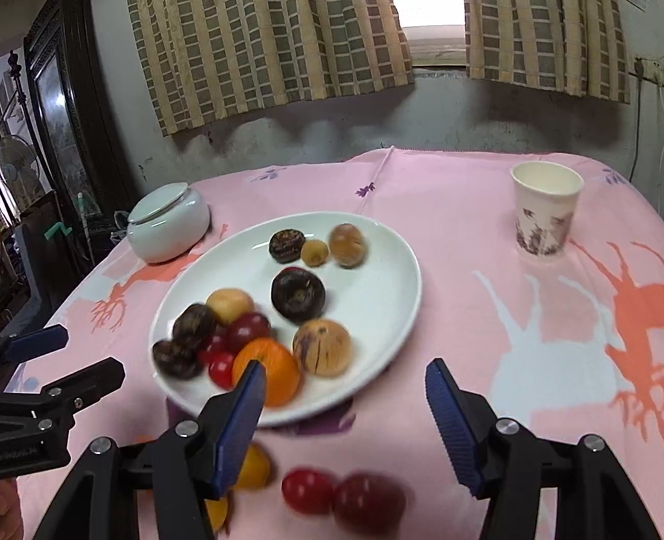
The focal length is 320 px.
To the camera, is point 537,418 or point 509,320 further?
point 509,320

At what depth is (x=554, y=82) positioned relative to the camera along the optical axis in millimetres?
507

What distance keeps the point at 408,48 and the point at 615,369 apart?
2.973ft

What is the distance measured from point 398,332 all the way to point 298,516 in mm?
144

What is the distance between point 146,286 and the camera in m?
0.392

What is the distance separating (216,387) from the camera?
0.231 meters

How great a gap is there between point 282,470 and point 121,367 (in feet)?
0.396

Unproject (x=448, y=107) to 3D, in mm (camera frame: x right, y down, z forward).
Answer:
(330, -475, 790)

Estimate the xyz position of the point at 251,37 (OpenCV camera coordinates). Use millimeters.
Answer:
(-237, -660, 703)

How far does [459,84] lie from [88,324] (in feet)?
3.281

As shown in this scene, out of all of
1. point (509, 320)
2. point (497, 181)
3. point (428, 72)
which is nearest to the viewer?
point (509, 320)

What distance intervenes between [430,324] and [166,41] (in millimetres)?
1236

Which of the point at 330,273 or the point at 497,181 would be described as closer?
the point at 330,273

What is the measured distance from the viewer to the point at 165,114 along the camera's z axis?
0.977m

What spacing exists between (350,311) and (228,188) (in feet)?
1.329

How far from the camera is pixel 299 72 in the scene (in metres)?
0.717

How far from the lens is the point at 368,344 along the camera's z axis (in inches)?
9.42

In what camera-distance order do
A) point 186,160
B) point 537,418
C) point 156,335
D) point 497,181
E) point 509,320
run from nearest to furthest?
point 537,418 < point 509,320 < point 156,335 < point 497,181 < point 186,160

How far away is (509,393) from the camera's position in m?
0.178

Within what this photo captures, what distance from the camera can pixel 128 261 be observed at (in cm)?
46.5

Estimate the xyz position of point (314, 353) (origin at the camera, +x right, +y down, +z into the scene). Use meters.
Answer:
(-0.012, 0.055, 0.204)

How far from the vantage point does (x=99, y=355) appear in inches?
11.73

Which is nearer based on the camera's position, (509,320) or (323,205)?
(509,320)
